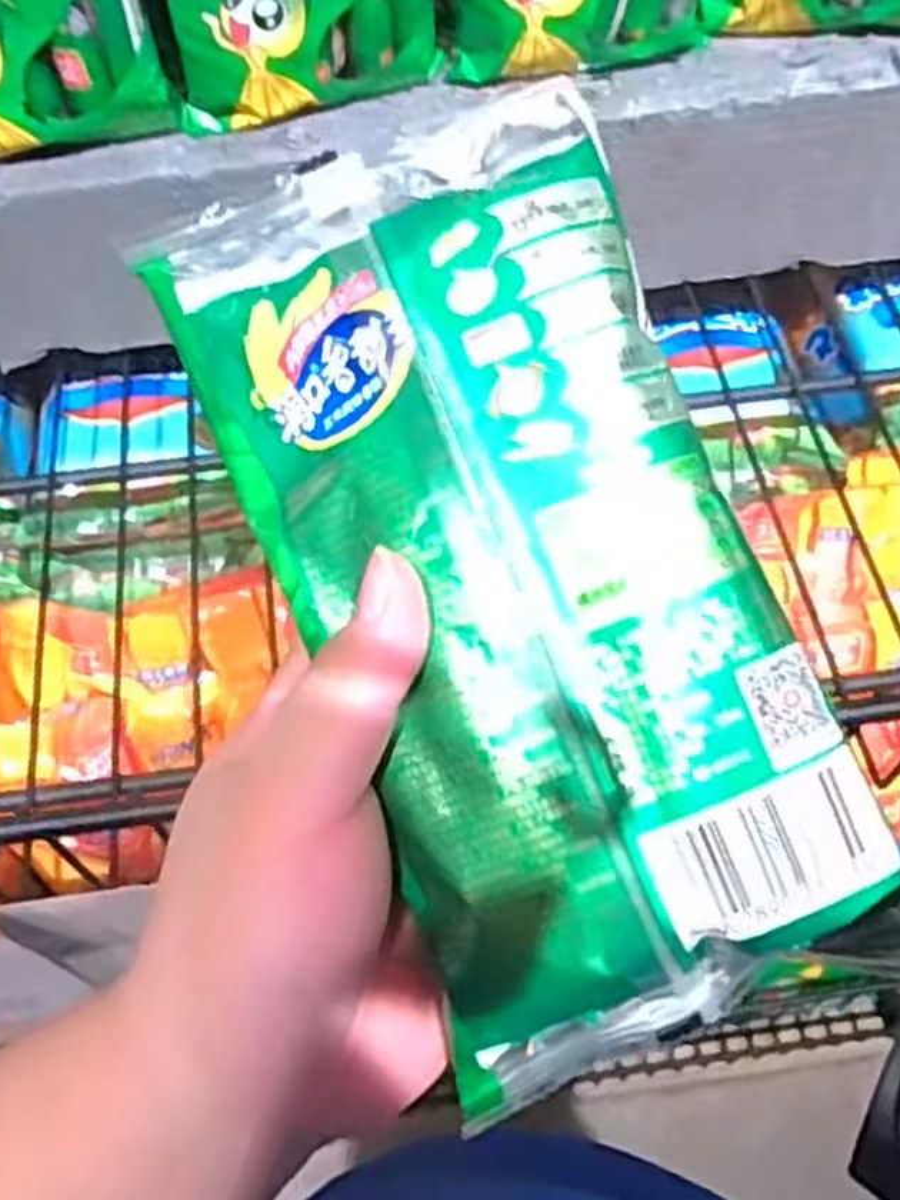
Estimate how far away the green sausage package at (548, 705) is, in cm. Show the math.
Opposite edges: (333, 160), (696, 1022)
Real size ~ 19.7 cm
Size in pixels = sqrt((696 - 333)**2 + (1022 - 160)**2) = 935 px
Focal length ~ 1030 px
Distance = focal length * real size / size in pixels = 1030 * 19.7 / 935 = 21.7 cm
